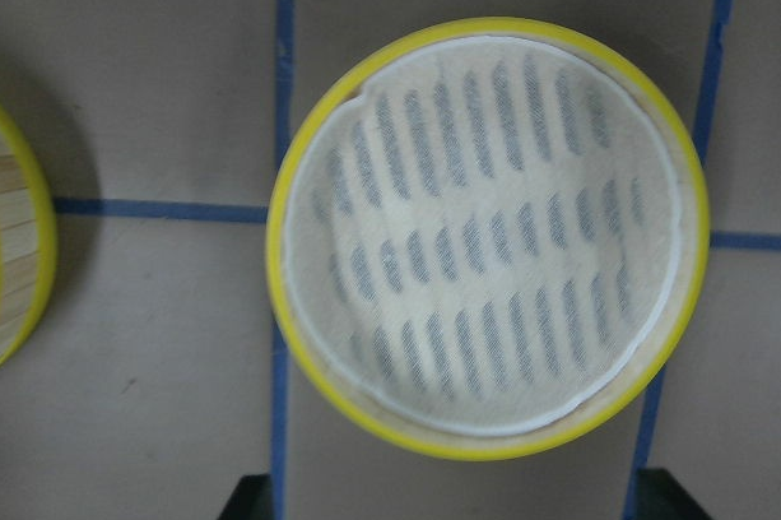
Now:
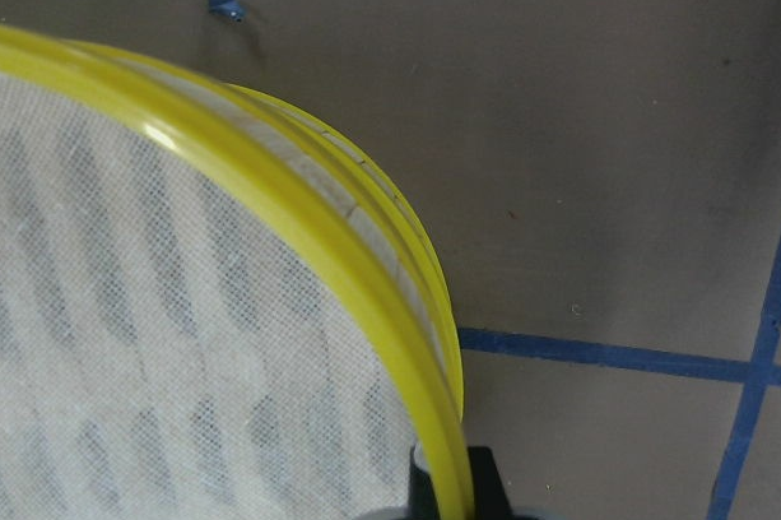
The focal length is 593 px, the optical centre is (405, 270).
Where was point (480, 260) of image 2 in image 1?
[58, 144]
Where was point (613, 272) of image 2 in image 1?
[156, 145]
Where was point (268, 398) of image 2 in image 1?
out of view
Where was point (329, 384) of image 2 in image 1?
out of view
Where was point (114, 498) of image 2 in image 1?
out of view
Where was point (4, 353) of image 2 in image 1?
out of view
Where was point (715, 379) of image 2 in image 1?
[251, 222]
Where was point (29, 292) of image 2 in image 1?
out of view
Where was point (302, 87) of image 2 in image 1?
out of view
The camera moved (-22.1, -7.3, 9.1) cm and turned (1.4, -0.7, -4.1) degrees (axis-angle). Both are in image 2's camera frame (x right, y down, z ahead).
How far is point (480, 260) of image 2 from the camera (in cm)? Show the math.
In image 1: (58, 144)
Lens distortion: small
With the camera's turn undone = (58, 144) rotated by (-1.4, 0.7, 4.1) degrees = (79, 136)
Shift in x = 79 - 480 = -401 px
Pixels from centre = 79 - 405 = -326 px
Depth = (focal length * move right - pixels from centre * move ahead) / shift = (593 * (-22.1) - (-326) * 9.1) / (-401) = (-13105.3 - (-2966.6)) / (-401) = -10138.7 / (-401) = 25.3 cm
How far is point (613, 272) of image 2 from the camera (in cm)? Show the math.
In image 1: (156, 145)
Lens distortion: small
With the camera's turn undone = (156, 145) rotated by (-1.4, 0.7, 4.1) degrees = (175, 144)
Shift in x = 175 - 613 = -438 px
Pixels from centre = 175 - 405 = -230 px
Depth = (focal length * move right - pixels from centre * move ahead) / shift = (593 * (-22.1) - (-230) * 9.1) / (-438) = (-13105.3 - (-2093)) / (-438) = -11012.3 / (-438) = 25.1 cm
